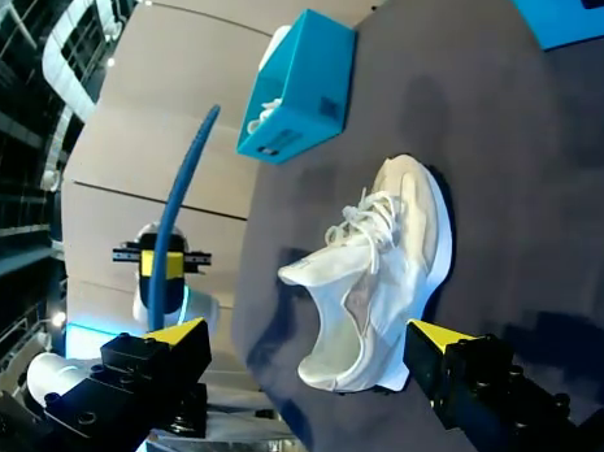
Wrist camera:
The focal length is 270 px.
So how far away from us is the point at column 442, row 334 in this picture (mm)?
87 millimeters.
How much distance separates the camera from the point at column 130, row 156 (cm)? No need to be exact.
Close to 147 centimeters.
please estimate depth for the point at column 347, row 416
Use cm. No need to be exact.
It's about 35 centimeters away.
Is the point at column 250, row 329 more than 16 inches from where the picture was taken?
yes
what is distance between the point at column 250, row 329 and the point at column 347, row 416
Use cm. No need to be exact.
Close to 51 centimeters.
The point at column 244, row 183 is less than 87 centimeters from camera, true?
no
